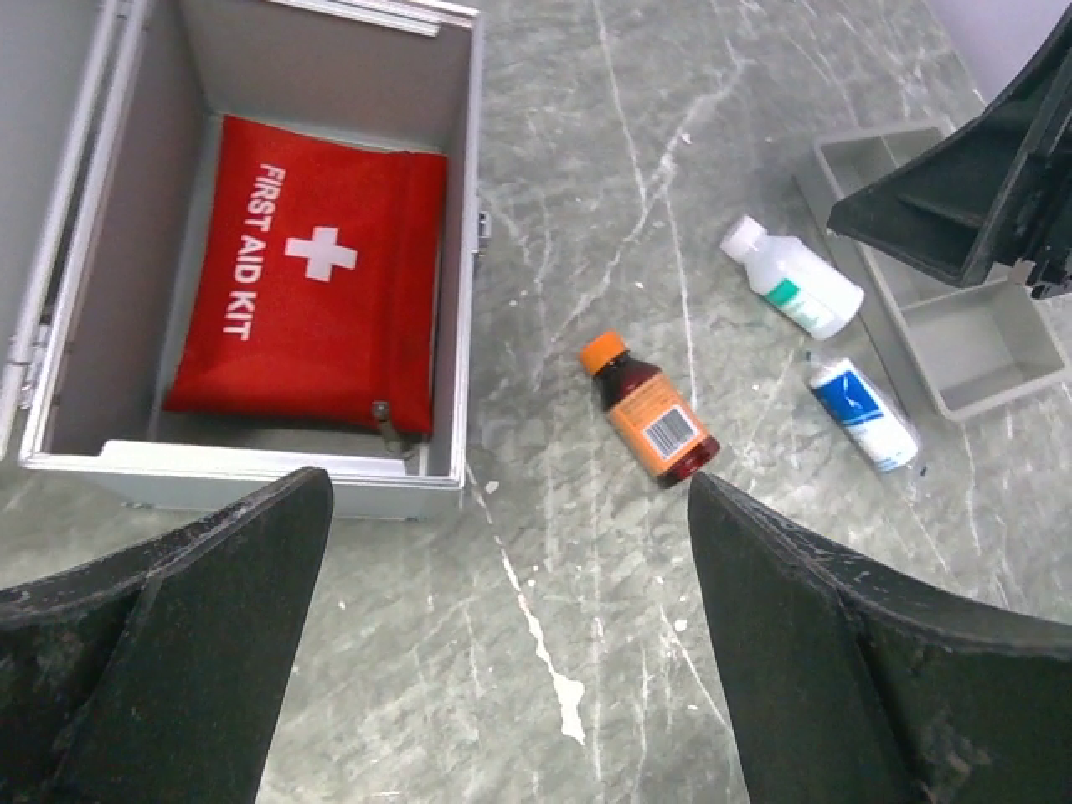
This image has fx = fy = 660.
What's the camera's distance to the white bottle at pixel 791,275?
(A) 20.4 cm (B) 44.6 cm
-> B
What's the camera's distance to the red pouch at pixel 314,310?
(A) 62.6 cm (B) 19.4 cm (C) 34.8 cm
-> C
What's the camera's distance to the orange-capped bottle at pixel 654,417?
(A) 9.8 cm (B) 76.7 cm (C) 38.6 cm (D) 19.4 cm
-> C
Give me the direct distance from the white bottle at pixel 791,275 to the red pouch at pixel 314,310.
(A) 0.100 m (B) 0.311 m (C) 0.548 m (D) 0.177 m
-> B
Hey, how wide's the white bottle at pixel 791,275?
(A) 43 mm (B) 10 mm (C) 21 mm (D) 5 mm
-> A
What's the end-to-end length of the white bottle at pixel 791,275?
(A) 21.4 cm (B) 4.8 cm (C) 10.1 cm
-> C
